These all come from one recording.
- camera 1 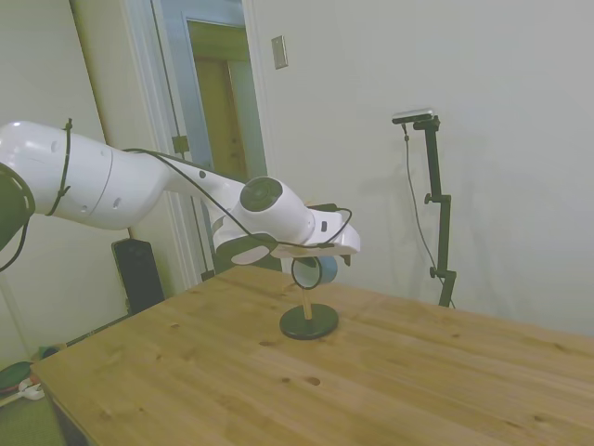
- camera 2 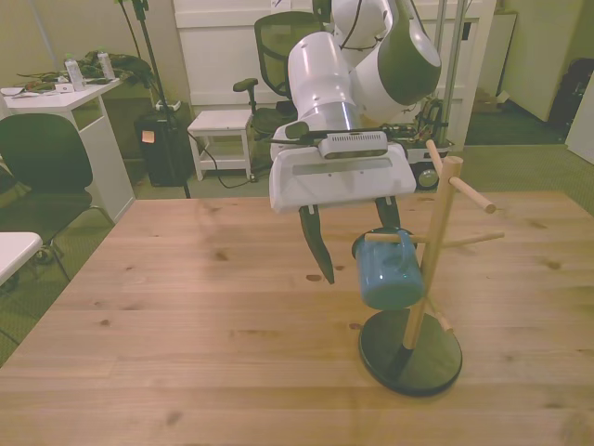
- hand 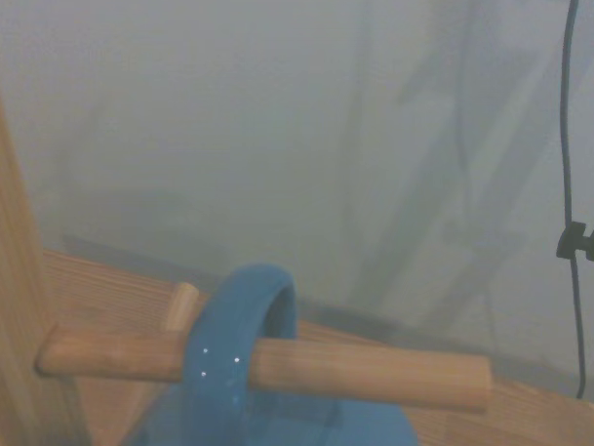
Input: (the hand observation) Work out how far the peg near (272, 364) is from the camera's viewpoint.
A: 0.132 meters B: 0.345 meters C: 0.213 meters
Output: A
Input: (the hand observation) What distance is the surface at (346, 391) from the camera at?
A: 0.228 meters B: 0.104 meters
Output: B
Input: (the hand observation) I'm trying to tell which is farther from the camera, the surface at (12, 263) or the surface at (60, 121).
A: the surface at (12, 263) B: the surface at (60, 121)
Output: B
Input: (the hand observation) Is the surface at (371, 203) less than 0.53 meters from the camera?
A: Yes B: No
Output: B
